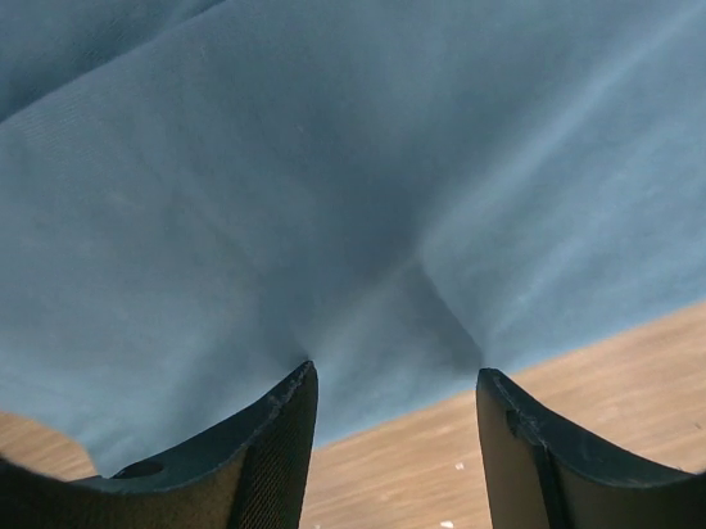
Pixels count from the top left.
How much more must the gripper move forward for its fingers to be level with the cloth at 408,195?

17 millimetres or so.

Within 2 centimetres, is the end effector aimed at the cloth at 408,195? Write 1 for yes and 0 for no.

0

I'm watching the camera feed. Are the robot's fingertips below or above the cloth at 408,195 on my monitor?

In the picture, the robot's fingertips are below the cloth at 408,195.

